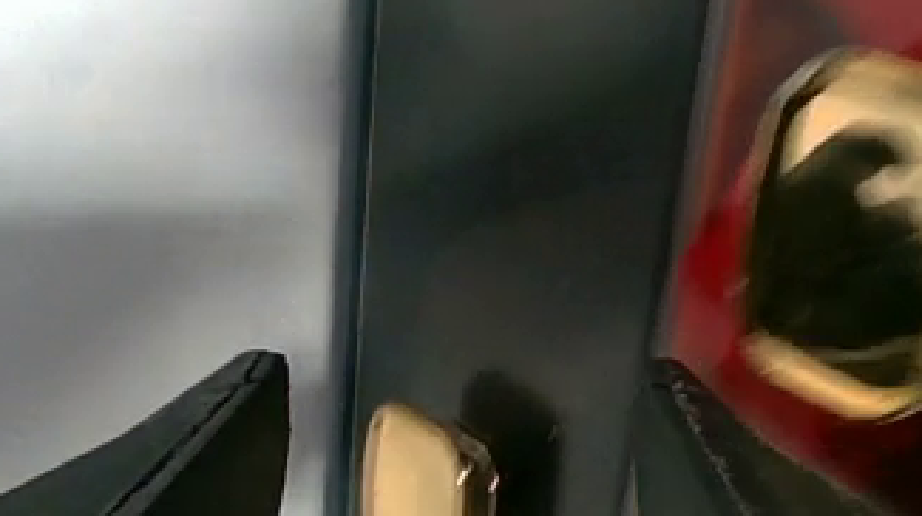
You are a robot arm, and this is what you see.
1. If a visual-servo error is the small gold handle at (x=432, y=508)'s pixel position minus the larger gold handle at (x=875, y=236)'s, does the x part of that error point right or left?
left
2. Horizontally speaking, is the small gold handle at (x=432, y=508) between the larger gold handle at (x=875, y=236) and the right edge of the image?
no
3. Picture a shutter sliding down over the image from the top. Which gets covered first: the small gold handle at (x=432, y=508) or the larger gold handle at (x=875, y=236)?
the larger gold handle
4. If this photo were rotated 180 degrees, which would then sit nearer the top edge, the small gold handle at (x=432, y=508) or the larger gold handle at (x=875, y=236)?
the small gold handle
